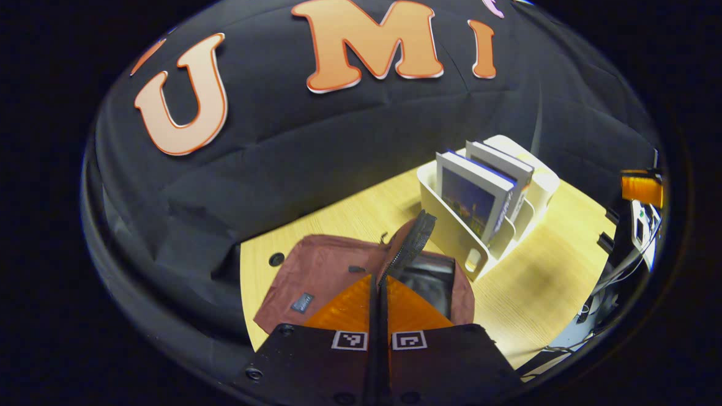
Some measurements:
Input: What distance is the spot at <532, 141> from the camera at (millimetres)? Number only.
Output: 886
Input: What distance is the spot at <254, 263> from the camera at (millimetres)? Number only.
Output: 541
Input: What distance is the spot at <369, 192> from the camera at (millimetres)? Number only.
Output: 686
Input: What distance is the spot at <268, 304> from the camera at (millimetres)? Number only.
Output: 310
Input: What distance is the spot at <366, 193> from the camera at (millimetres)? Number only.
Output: 686
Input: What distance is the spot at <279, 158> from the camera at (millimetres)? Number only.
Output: 454
